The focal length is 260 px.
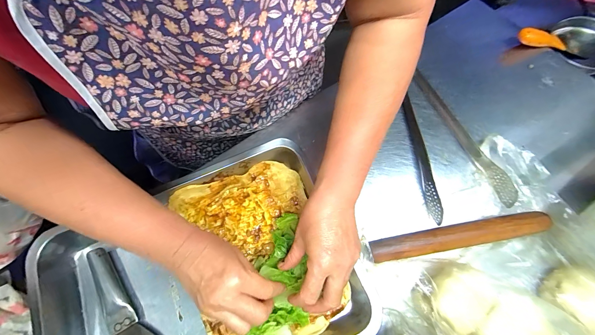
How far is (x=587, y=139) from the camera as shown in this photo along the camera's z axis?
1.538 feet

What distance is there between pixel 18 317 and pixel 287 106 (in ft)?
1.536

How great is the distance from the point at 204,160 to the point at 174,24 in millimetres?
487

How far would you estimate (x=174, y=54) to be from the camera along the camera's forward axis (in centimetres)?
18.6

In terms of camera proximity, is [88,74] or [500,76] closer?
[88,74]

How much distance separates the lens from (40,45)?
17.1 centimetres

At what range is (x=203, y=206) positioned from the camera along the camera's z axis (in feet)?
1.358

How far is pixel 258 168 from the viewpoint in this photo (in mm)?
418

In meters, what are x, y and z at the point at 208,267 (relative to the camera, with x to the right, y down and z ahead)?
(-0.097, 0.110, 0.290)

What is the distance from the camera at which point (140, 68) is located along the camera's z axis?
0.706 ft

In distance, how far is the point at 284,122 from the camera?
0.487m

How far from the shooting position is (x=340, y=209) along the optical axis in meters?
0.303

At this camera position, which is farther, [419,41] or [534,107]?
[534,107]

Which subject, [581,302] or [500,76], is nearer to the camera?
[581,302]

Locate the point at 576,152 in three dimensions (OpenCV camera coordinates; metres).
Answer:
(0.485, -0.027, 0.460)

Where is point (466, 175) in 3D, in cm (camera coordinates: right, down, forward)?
(28.4, 1.3, 44.4)

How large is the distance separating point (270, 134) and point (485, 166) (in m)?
0.365

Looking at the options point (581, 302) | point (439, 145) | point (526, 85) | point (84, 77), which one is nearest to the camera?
point (84, 77)

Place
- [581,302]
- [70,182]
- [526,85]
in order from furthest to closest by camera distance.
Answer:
[526,85] > [581,302] > [70,182]

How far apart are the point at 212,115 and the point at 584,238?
0.506 metres

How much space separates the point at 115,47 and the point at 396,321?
16.81 inches

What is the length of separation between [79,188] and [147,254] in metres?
0.096

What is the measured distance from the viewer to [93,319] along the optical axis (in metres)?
0.365
